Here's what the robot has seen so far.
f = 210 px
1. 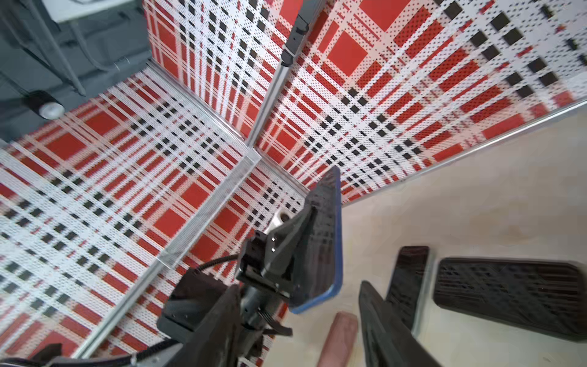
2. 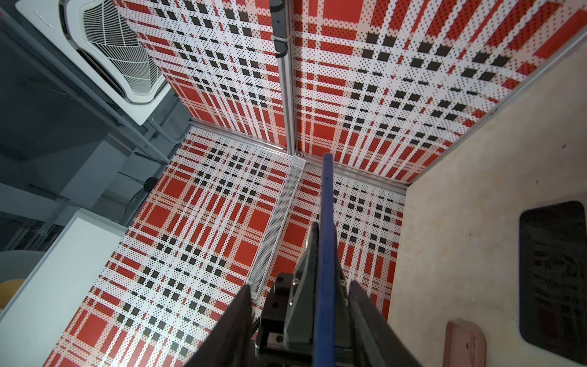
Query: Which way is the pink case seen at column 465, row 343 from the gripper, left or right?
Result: Right
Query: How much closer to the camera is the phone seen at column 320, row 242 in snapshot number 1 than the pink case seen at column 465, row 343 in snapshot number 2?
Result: 4.6 in
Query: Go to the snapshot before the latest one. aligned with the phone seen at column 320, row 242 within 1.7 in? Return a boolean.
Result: False
